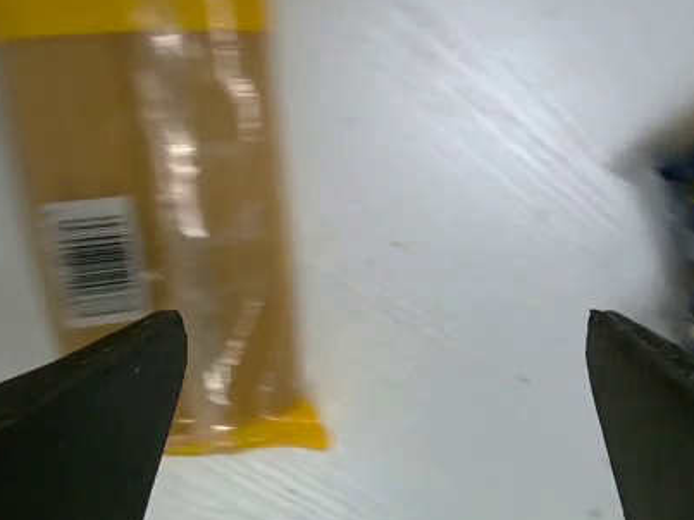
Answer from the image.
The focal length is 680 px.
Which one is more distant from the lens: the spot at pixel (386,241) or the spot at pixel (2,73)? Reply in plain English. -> The spot at pixel (386,241) lies farther out.
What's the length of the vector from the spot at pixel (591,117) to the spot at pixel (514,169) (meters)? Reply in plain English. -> I get 0.040 meters.
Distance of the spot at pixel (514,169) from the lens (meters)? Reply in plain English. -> It's roughly 0.264 meters from the lens.
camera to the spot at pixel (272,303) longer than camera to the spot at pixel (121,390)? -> yes
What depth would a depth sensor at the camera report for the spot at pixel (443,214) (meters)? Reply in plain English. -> The depth is 0.261 meters.
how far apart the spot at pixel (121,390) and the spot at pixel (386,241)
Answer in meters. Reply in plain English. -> 0.149 meters or so.
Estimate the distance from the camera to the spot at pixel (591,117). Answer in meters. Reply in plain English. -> Somewhere near 0.268 meters.
